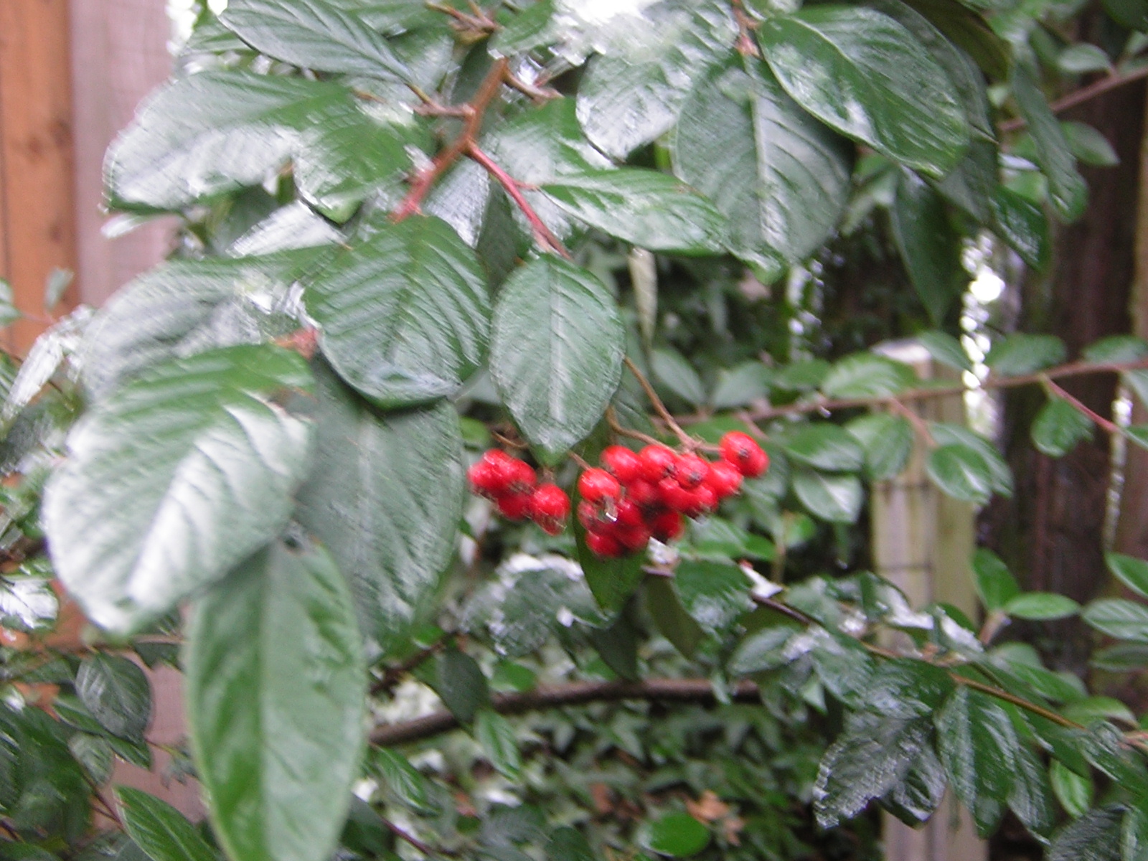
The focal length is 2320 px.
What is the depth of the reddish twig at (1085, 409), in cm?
80.0
